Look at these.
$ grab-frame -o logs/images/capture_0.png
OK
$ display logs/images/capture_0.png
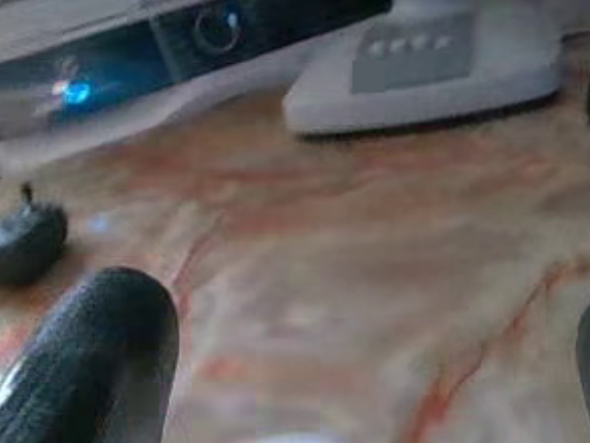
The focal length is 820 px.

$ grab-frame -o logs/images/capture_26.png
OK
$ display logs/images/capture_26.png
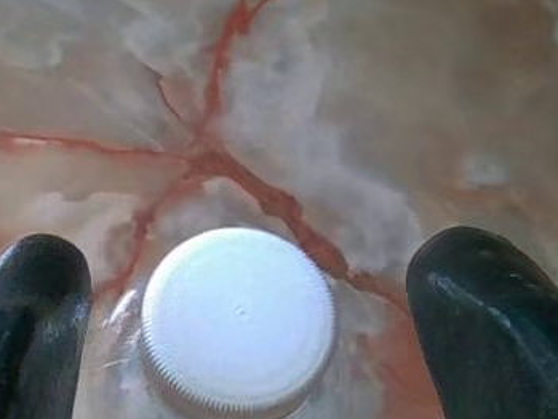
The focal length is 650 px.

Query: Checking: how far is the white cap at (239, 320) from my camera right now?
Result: ~9.3 centimeters
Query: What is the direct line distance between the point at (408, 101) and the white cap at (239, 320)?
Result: ~21.9 centimeters
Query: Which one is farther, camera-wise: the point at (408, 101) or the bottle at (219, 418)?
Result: the point at (408, 101)
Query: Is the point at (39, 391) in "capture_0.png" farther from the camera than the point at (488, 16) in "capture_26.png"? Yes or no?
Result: no
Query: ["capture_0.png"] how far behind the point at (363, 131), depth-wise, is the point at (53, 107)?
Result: ~25.9 centimeters
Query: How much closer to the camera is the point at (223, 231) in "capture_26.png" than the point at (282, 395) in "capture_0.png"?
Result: 26.9 centimeters
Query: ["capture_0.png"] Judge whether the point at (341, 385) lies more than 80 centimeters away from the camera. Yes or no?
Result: no
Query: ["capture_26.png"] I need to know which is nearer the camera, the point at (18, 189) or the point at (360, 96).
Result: the point at (18, 189)
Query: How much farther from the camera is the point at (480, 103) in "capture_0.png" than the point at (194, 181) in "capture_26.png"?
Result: 37.4 centimeters
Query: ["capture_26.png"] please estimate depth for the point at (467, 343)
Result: ~8.9 centimeters
